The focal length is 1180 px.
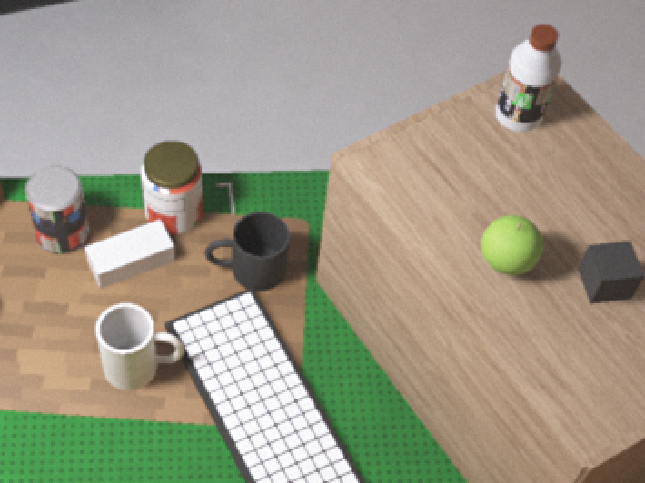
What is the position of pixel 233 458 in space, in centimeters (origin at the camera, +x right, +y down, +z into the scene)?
(-11.0, 26.9, 144.2)

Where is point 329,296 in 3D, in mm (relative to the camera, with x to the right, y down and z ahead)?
(9, 75, 1589)

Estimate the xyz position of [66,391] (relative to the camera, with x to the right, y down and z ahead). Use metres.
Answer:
(-0.329, 0.192, 1.482)

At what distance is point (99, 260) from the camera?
1553 millimetres

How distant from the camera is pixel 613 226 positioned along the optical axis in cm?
135.9

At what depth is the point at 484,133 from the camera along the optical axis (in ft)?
4.672

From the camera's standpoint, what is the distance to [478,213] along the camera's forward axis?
1.356m

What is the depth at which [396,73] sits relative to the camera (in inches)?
106.55

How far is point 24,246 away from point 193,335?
0.282m

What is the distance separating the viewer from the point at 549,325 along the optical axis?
4.192 feet

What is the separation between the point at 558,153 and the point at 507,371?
0.999 feet

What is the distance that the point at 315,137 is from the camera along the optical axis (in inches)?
101.80

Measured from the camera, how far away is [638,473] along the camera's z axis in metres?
1.348

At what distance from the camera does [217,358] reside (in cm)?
150.7
